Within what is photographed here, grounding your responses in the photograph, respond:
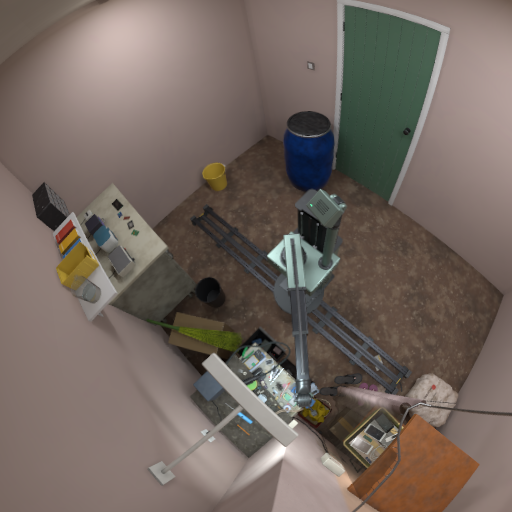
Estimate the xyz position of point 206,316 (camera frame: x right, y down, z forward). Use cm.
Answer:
(-48.1, 58.8, 246.9)

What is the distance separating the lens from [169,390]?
139.1 cm

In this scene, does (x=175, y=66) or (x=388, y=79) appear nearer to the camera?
(x=388, y=79)

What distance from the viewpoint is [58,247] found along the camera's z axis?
148.8cm

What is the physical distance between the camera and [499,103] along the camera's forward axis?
100.5 cm

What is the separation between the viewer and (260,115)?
3.157 m

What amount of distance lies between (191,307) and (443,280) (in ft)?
8.599

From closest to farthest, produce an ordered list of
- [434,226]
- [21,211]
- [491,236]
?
[21,211] < [491,236] < [434,226]

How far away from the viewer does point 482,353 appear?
1.769 m

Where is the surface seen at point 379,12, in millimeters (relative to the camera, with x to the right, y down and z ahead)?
(900, -1774, 1161)

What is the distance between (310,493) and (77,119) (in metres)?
2.674

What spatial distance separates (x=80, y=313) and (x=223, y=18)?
2809mm

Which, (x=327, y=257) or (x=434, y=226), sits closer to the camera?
(x=327, y=257)

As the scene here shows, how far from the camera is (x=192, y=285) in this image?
240.1 centimetres

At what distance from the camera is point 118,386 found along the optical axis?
37.99 inches

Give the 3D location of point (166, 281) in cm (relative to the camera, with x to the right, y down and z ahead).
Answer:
(-73.6, 21.0, 206.3)

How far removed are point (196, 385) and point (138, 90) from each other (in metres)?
2.385

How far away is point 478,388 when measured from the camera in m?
1.461

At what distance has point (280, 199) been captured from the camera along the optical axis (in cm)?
295.2

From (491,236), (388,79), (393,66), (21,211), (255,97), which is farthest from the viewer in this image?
(255,97)

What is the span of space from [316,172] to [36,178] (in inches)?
105.79

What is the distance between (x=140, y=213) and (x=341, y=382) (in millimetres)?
2710
